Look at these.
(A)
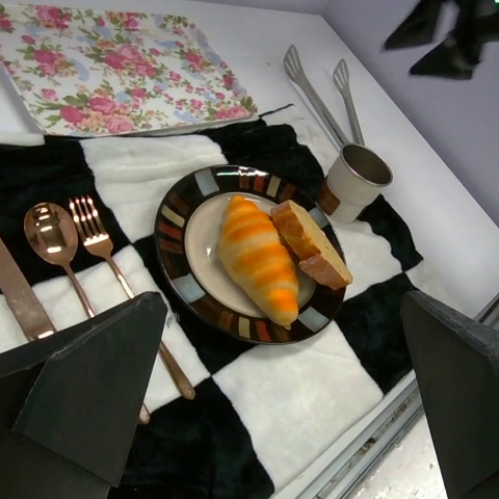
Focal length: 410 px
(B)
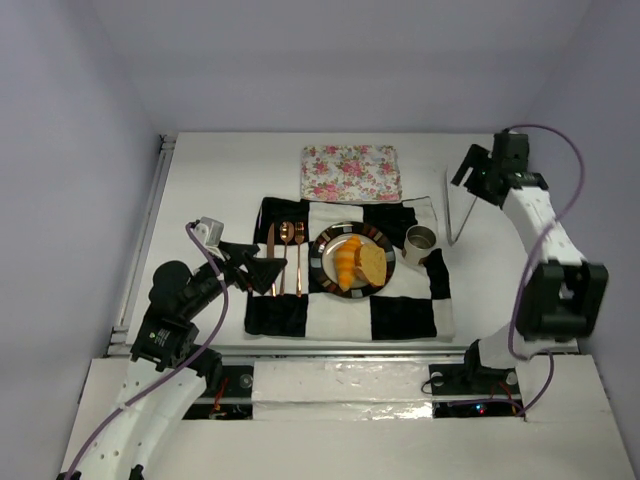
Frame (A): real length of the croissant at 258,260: 143mm
